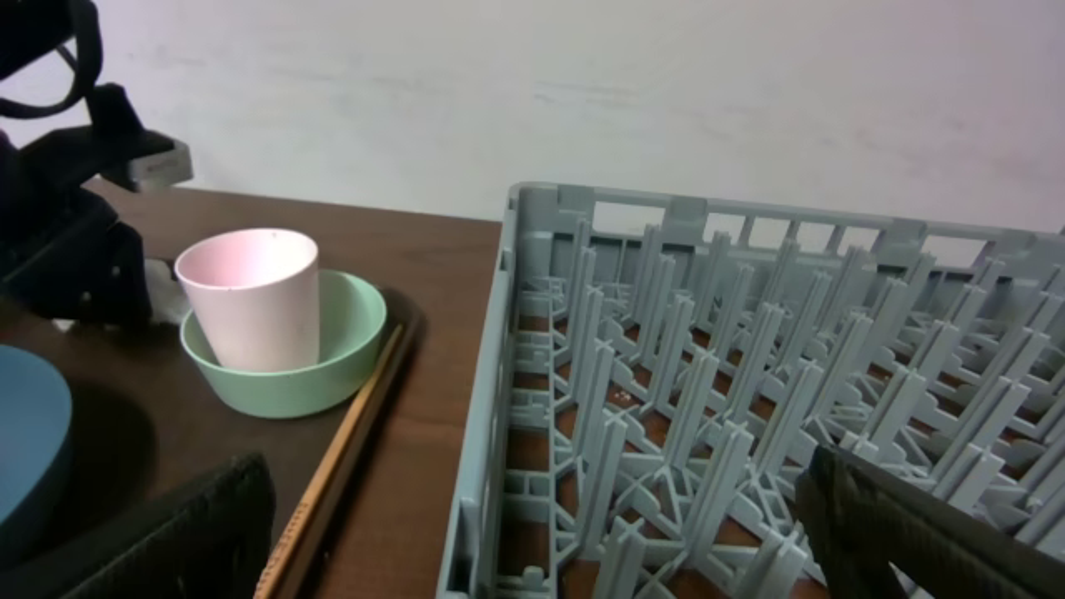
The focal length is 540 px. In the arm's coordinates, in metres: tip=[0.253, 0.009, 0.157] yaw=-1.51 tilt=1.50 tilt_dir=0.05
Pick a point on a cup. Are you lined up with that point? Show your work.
Cup: pixel (245, 272)
Spot straight below the gripper: below the image
Offset right in the image ≈ -0.172 m
Offset up in the image ≈ 0.233 m
Image right, in the arm's axes = (cos(yaw), sin(yaw)) = (cos(-1.51), sin(-1.51)) = (0.061, -0.998)
Image up, in the arm's axes = (-sin(yaw), cos(yaw)) = (0.998, 0.061)
Move = offset right × image right + offset up × image up = -0.172 × (0.061, -0.998) + 0.233 × (0.998, 0.061) = (0.222, 0.186) m
Target = tip + move = (0.253, 0.009) + (0.222, 0.186) = (0.475, 0.195) m
Length of the move = √(0.222² + 0.186²) = 0.290 m
Lined up (within 0.02 m)? 0.290 ≥ 0.02, so no
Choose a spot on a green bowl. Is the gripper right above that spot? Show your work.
Green bowl: pixel (293, 393)
Spot straight below the gripper: below the image
Offset right in the image ≈ -0.126 m
Offset up in the image ≈ 0.174 m
Image right, in the arm's axes = (cos(yaw), sin(yaw)) = (cos(-1.51), sin(-1.51)) = (0.061, -0.998)
Image up, in the arm's axes = (-sin(yaw), cos(yaw)) = (0.998, 0.061)
Move = offset right × image right + offset up × image up = -0.126 × (0.061, -0.998) + 0.174 × (0.998, 0.061) = (0.166, 0.136) m
Target = tip + move = (0.253, 0.009) + (0.166, 0.136) = (0.419, 0.145) m
Length of the move = √(0.166² + 0.136²) = 0.215 m
Lined up (within 0.02 m)? 0.215 ≥ 0.02, so no
